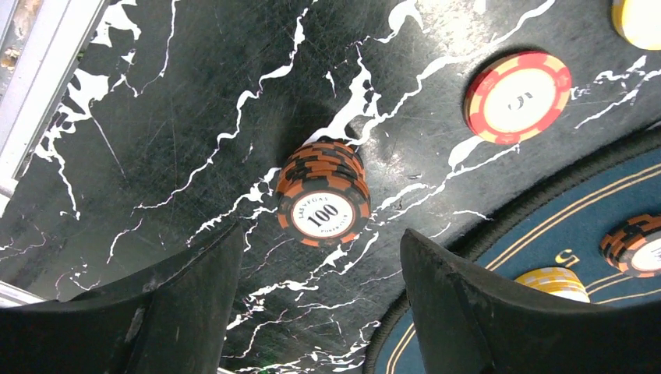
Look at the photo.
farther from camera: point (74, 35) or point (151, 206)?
Point (151, 206).

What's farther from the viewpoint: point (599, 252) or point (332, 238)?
Point (599, 252).

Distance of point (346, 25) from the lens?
About 127 millimeters.

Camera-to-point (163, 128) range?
About 155 millimeters.

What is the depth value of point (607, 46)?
About 130 millimeters.

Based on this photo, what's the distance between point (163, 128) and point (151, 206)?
About 52 millimeters.

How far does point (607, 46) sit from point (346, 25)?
About 103 millimeters.

